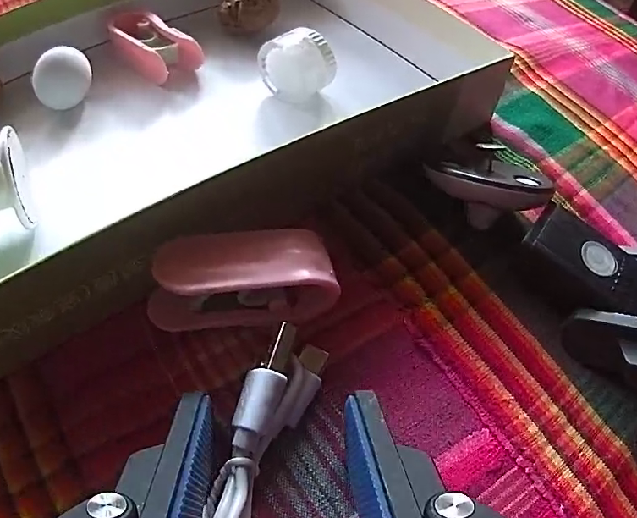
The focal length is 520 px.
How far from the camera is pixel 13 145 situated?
0.445ft

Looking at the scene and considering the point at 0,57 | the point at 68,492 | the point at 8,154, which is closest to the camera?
the point at 68,492

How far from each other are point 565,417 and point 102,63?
0.754 feet

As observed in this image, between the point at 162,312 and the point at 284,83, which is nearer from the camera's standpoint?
the point at 162,312

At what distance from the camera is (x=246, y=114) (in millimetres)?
197

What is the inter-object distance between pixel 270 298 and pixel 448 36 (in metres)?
0.146

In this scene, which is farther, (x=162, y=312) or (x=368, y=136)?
(x=368, y=136)

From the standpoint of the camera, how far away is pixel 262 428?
0.114 metres

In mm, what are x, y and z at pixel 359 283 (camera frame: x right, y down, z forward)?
(12, 7, 156)

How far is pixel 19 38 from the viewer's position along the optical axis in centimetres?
18.9

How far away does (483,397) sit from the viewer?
13.7 cm

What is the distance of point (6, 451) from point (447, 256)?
0.143 meters

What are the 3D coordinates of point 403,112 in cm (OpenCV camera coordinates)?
(2.8, -4.7, 16.2)

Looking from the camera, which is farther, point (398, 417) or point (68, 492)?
point (398, 417)

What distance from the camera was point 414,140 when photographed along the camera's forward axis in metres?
0.180

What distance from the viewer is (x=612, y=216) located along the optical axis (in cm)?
18.9

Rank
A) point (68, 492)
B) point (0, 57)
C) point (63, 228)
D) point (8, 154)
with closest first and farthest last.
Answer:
point (68, 492)
point (8, 154)
point (63, 228)
point (0, 57)

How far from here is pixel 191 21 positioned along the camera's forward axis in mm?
238

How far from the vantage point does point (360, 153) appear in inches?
6.38

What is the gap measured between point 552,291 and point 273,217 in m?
0.089

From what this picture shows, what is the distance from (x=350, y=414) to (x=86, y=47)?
20.7 cm

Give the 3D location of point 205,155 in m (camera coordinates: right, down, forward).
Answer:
(-0.040, -0.037, 0.181)
